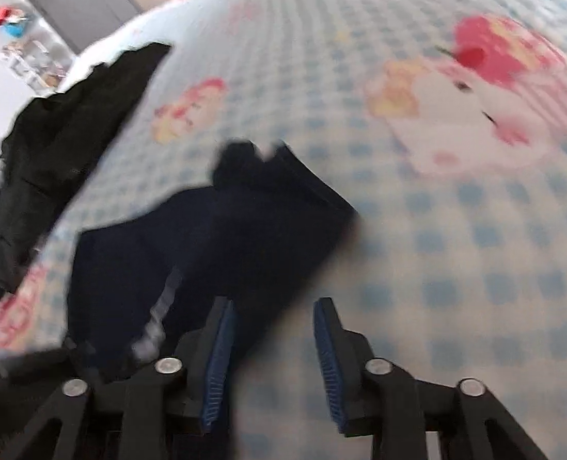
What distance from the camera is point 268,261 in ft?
0.507

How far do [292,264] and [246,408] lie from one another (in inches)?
2.93

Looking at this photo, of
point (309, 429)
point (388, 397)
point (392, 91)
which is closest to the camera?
point (388, 397)

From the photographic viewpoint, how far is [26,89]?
166.2 cm

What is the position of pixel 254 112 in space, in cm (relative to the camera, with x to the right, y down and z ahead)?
(-2.3, -9.3, 23.9)

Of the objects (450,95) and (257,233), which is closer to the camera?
(257,233)

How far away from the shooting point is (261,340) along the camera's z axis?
14.7cm

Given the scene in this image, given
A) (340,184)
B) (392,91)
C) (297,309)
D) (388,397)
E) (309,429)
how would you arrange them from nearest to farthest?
1. (388,397)
2. (309,429)
3. (297,309)
4. (340,184)
5. (392,91)

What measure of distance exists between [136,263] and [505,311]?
0.684ft

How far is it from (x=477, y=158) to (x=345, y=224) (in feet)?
0.279

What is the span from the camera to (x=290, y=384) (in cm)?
13.2

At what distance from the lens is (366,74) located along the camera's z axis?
221 mm

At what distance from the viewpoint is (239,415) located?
0.132 metres

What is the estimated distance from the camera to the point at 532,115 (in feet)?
0.483

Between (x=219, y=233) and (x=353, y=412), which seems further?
(x=219, y=233)

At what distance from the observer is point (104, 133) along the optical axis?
323 mm

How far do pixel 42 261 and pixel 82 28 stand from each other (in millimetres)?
2866

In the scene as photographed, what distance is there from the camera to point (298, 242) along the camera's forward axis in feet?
0.507

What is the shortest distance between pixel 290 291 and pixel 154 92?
33.0cm

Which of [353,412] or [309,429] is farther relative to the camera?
[309,429]

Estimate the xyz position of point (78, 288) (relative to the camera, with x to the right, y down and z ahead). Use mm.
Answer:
(-155, 45, 202)

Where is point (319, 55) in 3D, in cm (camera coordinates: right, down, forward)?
(3.4, -15.8, 25.5)

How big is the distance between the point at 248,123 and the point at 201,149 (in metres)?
0.043
